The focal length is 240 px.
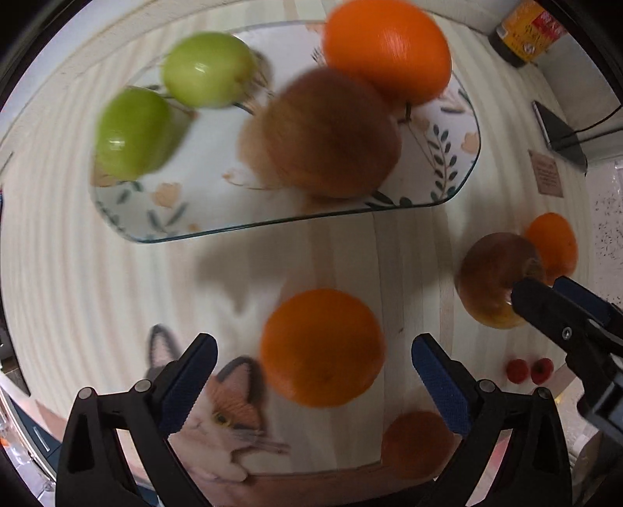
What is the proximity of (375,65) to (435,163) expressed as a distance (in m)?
0.076

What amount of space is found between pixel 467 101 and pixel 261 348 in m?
0.212

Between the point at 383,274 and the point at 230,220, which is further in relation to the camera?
the point at 383,274

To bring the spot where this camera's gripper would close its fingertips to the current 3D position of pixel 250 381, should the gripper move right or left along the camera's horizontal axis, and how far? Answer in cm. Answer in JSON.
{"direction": "left", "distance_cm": 4.3}

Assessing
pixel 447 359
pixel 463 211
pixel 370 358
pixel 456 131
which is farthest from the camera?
pixel 463 211

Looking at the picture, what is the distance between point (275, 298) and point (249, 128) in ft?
0.363

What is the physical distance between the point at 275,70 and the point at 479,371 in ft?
0.957

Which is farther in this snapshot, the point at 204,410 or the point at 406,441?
the point at 204,410

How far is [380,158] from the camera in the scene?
0.090 meters

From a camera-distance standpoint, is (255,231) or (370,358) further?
(255,231)

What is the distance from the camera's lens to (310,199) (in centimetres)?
12.1

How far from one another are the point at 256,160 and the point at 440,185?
0.370 feet

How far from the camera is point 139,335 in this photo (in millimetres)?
141

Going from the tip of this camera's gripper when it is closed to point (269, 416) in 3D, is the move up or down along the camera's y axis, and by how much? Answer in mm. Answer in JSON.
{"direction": "down", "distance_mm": 76}

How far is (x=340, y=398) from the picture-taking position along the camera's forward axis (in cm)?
10.1

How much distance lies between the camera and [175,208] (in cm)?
12.7

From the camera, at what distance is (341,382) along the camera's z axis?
0.099 metres

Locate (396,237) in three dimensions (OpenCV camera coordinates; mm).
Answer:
(54, -18, 147)

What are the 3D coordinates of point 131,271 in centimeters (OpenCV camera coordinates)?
(-13.3, 0.5, 13.8)

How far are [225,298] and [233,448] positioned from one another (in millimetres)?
132

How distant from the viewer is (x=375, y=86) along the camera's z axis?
0.315 ft

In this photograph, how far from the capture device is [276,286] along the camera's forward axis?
0.144m

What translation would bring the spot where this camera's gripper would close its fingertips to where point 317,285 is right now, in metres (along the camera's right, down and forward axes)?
(0.003, -0.022, 0.015)

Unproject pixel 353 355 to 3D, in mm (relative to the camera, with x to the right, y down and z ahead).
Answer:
(18, 41, 102)

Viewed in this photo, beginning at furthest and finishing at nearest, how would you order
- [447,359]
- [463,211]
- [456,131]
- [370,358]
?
[463,211] > [456,131] > [370,358] > [447,359]

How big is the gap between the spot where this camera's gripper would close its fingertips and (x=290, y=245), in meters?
0.050

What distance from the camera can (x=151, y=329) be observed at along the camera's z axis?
0.141 metres
